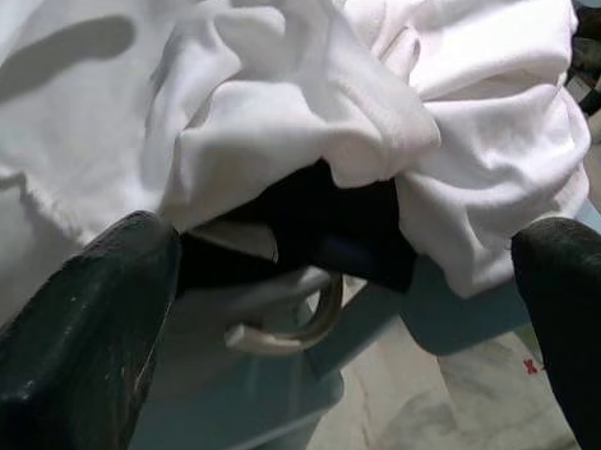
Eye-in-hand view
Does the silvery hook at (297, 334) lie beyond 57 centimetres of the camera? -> No
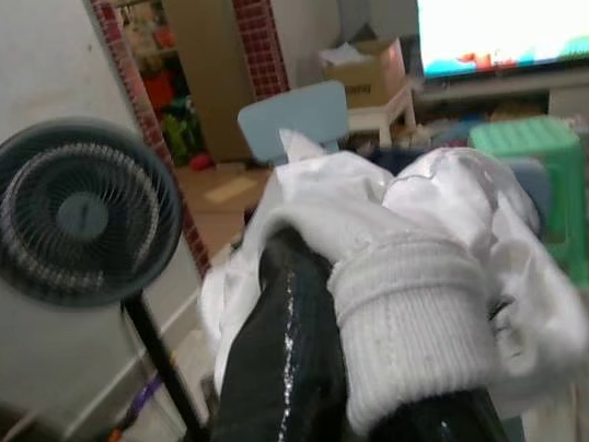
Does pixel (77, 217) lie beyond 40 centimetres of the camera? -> Yes
